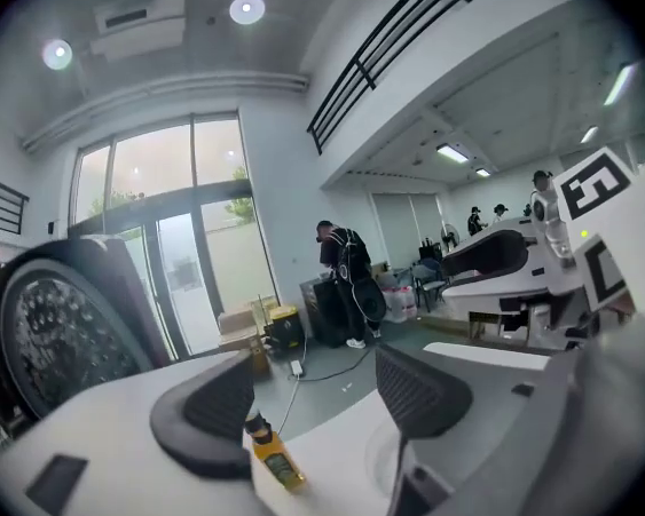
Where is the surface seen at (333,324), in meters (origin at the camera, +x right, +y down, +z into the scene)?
(0.144, 0.809, 2.023)

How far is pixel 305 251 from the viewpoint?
2.81 metres

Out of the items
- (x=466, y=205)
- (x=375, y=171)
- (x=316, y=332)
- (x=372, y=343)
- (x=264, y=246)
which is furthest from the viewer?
(x=466, y=205)

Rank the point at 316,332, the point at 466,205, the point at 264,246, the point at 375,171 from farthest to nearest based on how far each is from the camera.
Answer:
the point at 466,205 → the point at 375,171 → the point at 264,246 → the point at 316,332

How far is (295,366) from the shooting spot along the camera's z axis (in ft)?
5.50

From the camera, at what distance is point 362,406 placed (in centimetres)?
36.8

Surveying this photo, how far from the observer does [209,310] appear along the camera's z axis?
2300mm

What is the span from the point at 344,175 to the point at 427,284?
2644mm

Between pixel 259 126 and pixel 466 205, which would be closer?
pixel 259 126

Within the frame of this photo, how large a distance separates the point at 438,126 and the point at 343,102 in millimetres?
1383

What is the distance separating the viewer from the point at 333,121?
97.81 inches

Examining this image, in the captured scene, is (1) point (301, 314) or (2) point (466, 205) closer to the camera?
(1) point (301, 314)

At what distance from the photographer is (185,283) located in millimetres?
2179

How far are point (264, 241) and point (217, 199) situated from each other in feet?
3.55

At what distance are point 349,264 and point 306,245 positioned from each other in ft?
4.15

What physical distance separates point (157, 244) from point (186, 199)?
0.84 meters

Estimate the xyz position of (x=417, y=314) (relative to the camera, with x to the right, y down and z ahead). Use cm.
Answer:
(163.5, 95.3, 270.0)

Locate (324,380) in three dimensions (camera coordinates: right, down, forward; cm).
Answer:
(3.2, 116.1, 143.3)

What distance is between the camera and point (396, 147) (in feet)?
8.22

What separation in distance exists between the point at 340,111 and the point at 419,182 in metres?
3.35

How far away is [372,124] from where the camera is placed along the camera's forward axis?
1.67m

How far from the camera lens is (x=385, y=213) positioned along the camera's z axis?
12.382ft

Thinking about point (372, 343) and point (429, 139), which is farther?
point (429, 139)
